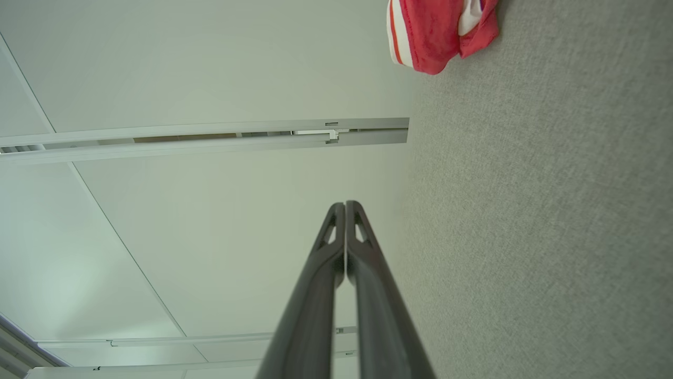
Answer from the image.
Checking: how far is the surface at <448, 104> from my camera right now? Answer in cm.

26.1 cm

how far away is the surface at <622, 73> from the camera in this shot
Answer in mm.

107 mm

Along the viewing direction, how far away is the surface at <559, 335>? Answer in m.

0.146 m

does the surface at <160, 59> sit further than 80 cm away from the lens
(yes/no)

No

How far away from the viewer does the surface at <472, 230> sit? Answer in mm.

226 mm

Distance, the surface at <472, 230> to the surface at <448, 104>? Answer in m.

0.127 m

